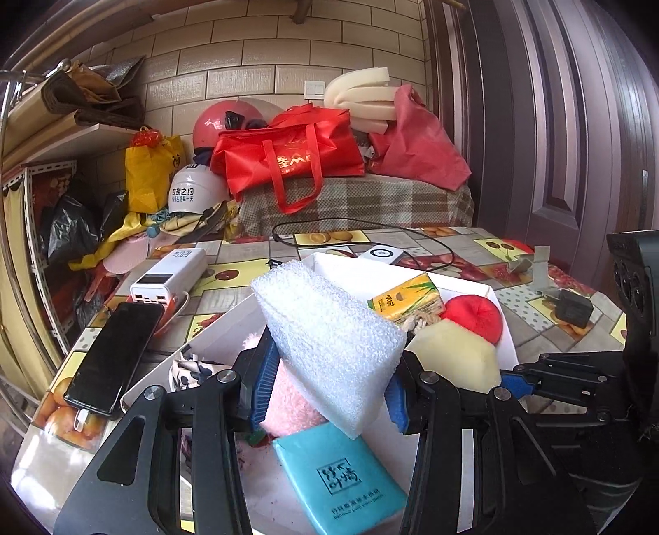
<question>Depth reading at the surface at 363,447? No need to be exact.</question>
<answer>~12cm</answer>
<question>Taking depth into account, what's the distance between the surface at 213,316 and the surface at 396,233? No need to be exact.</question>
<answer>~45cm</answer>
<question>Identify whichever of the surface at 413,376 and the surface at 213,316 lies farther from the camera.</question>
<answer>the surface at 213,316</answer>
<question>Depth estimate for the surface at 179,400, please. No need to be exact.</question>
<answer>~7cm</answer>
<question>dist the surface at 163,270 to the surface at 363,447? No need to be exact.</question>
<answer>~33cm</answer>
<question>Of the surface at 163,270 and the surface at 537,330, which is a longer way from the camera?</question>
<answer>the surface at 163,270</answer>
<question>Is the gap between the camera and the surface at 396,233 smaller than 40cm?</question>
<answer>no</answer>
